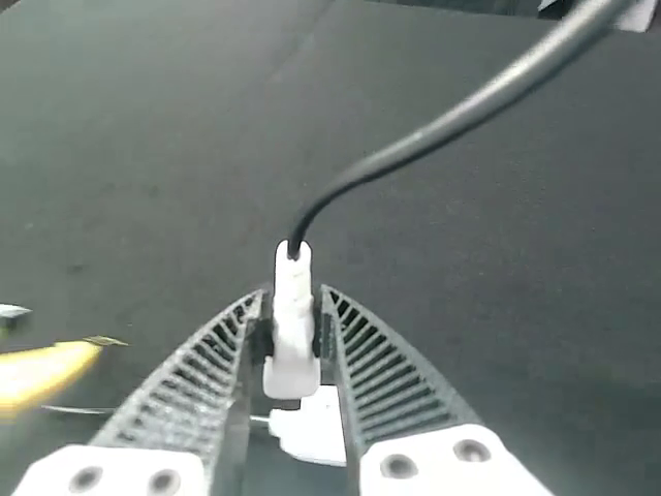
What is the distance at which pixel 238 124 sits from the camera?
0.370 m

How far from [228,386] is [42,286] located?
268 millimetres

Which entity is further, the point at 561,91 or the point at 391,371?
the point at 561,91

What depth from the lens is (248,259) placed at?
28.6 centimetres

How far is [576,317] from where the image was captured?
0.747 feet

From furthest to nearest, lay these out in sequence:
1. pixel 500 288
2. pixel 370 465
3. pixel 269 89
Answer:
1. pixel 269 89
2. pixel 500 288
3. pixel 370 465

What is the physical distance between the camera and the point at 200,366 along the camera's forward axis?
9.9 cm

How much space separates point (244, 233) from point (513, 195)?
0.545ft

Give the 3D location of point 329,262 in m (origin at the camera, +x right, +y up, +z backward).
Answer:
(0.003, -0.013, -0.273)

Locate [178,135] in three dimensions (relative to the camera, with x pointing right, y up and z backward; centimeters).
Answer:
(-11.7, 8.4, -37.4)

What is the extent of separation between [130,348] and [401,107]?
0.243 m

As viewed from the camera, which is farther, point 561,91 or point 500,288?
point 561,91

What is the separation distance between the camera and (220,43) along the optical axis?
45.2 centimetres

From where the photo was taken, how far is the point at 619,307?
8.94 inches

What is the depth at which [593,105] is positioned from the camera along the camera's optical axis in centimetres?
31.2

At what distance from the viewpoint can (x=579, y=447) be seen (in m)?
0.195

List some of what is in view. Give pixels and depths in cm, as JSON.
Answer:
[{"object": "white two-prong plug", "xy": [291, 321], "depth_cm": 12.9}]

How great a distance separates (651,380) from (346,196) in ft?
0.604
